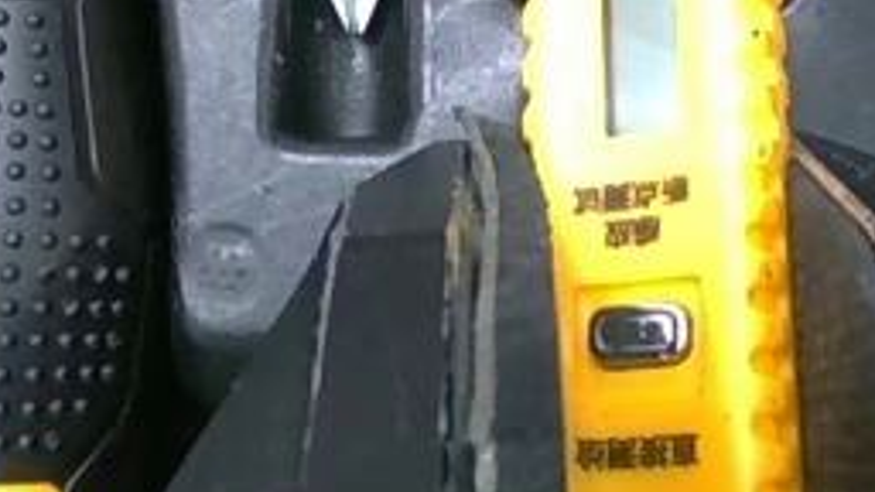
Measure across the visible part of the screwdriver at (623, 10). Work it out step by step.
Actual size ~ 1.8 cm
Edges: (525, 16), (781, 2)
Size in the image = sqrt((781 - 525)**2 + (16 - 2)**2) = 256 px
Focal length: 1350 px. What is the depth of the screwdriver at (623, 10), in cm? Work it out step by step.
Distance from the camera = focal length * actual size / size in the image = 1350 * 1.8 / 256 = 9.5 cm
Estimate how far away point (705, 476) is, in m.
0.09
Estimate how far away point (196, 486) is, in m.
0.06
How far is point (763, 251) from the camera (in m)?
0.09
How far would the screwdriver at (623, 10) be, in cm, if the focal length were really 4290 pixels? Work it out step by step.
Distance from the camera = focal length * actual size / size in the image = 4290 * 1.8 / 256 = 30.2 cm
